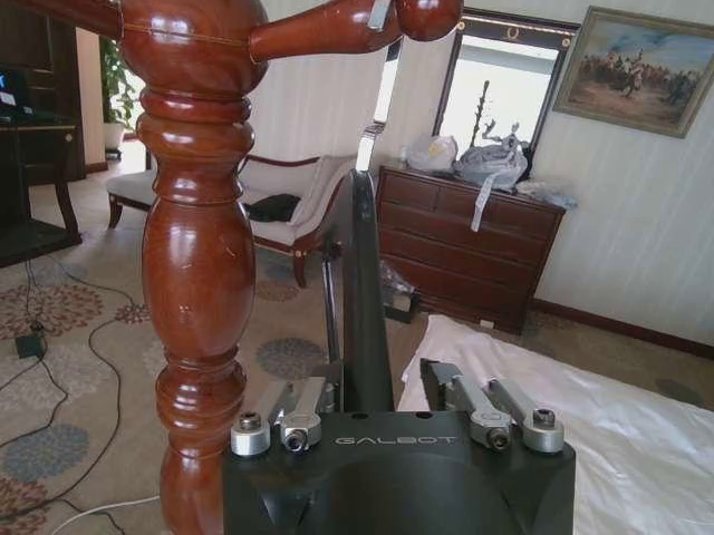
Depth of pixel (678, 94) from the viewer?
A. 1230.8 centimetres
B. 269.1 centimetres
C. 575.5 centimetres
B. 269.1 centimetres
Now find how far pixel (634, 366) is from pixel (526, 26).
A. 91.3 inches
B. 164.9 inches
A. 91.3 inches
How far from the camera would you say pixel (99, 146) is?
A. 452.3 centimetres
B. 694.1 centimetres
A. 452.3 centimetres
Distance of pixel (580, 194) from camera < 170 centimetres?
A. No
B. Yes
A. No
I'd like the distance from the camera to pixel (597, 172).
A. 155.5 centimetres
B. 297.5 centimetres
B. 297.5 centimetres
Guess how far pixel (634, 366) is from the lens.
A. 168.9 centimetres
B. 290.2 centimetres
B. 290.2 centimetres
